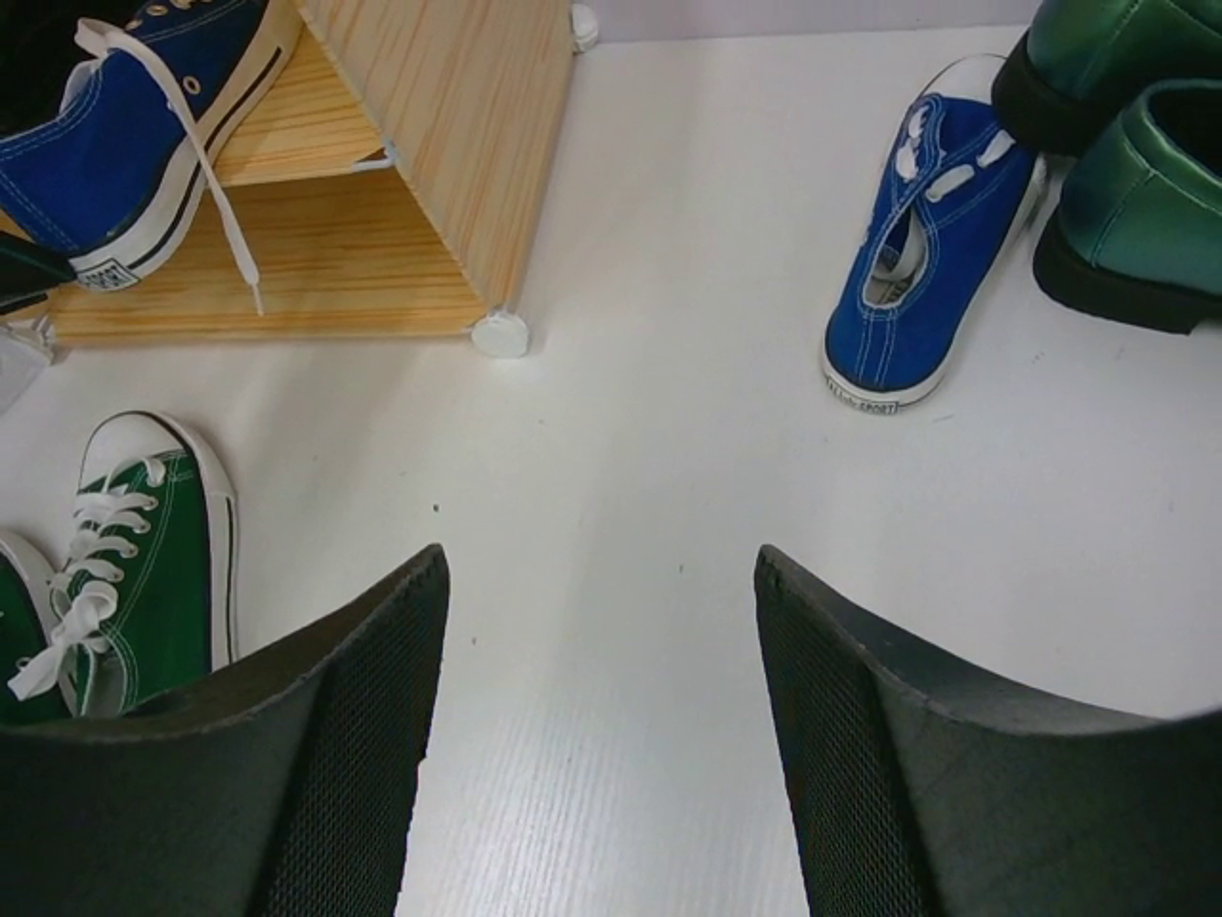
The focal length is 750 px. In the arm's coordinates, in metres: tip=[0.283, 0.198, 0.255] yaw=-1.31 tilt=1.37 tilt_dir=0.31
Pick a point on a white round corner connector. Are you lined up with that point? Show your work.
White round corner connector: at (499, 335)
Spot straight below the gripper: (723, 740)
Gap right in the image: about -0.118 m
Gap up in the image: about 0.241 m
Image right, in the arm's axes = (cos(yaw), sin(yaw)) = (cos(-1.31), sin(-1.31)) = (0.258, -0.966)
Image up, in the arm's axes = (-sin(yaw), cos(yaw)) = (0.966, 0.258)
Move = gap right * image right + gap up * image up = -0.118 * (0.258, -0.966) + 0.241 * (0.966, 0.258) = (0.202, 0.176) m
Target = tip + move = (0.283, 0.198) + (0.202, 0.176) = (0.485, 0.374) m
Distance to move = sqrt(0.202^2 + 0.176^2) = 0.268 m
Lined up (within 0.02 m)? 0.268 >= 0.02, so no
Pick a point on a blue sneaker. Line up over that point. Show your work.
Blue sneaker: at (961, 191)
Spot straight below the gripper: (723, 740)
Gap right in the image: about 0.157 m
Gap up in the image: about 0.267 m
Image right, in the arm's axes = (cos(yaw), sin(yaw)) = (cos(-1.31), sin(-1.31)) = (0.258, -0.966)
Image up, in the arm's axes = (-sin(yaw), cos(yaw)) = (0.966, 0.258)
Move = gap right * image right + gap up * image up = 0.157 * (0.258, -0.966) + 0.267 * (0.966, 0.258) = (0.298, -0.083) m
Target = tip + move = (0.283, 0.198) + (0.298, -0.083) = (0.581, 0.115) m
Distance to move = sqrt(0.298^2 + (-0.083)^2) = 0.309 m
Lined up to begin with (within 0.02 m)? 0.309 >= 0.02, so no
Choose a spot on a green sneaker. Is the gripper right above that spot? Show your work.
Green sneaker: at (142, 597)
Spot straight below the gripper: (723, 740)
Gap right in the image: about -0.308 m
Gap up in the image: about 0.079 m
Image right, in the arm's axes = (cos(yaw), sin(yaw)) = (cos(-1.31), sin(-1.31)) = (0.258, -0.966)
Image up, in the arm's axes = (-sin(yaw), cos(yaw)) = (0.966, 0.258)
Move = gap right * image right + gap up * image up = -0.308 * (0.258, -0.966) + 0.079 * (0.966, 0.258) = (-0.003, 0.318) m
Target = tip + move = (0.283, 0.198) + (-0.003, 0.318) = (0.280, 0.516) m
Distance to move = sqrt((-0.003)^2 + 0.318^2) = 0.318 m
Lined up (within 0.02 m)? 0.318 >= 0.02, so no
